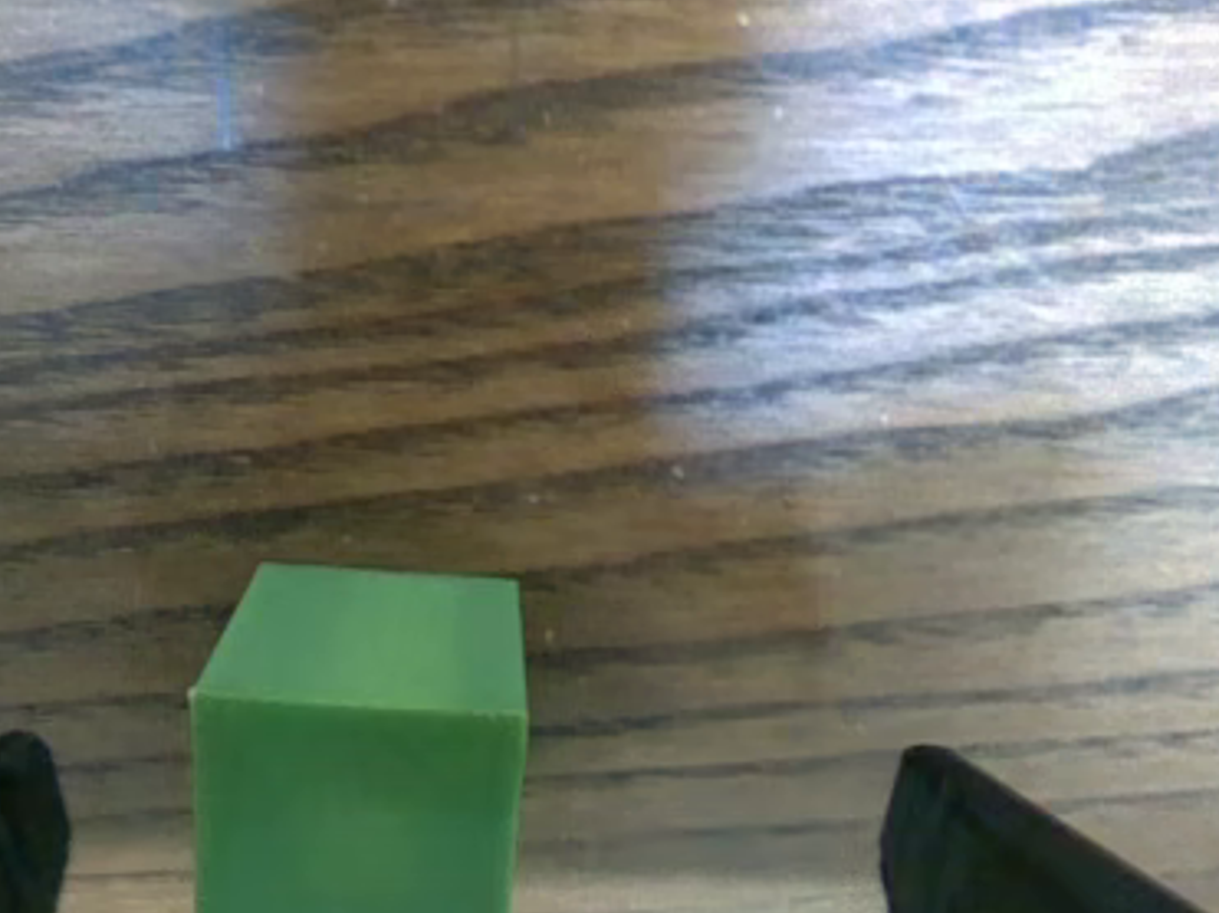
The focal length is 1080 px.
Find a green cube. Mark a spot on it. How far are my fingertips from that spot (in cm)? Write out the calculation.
Where the fingertips would meet: pixel (479, 790), depth ≈ 9.8 cm
Green cube: pixel (359, 773), depth ≈ 8.1 cm
Forward = object depth - fingertip depth = 8.1 - 9.8 = -1.7 cm
Right of the fingertips ≈ -0.9 cm
Down from the fingertips ≈ -0.6 cm
Distance = √(forward² + right² + down²) = √((-1.7)² + (-0.9)² + (-0.6)²) = 2.0 cm
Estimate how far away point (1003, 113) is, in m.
0.095
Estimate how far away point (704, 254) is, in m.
0.098
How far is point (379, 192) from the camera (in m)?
0.097
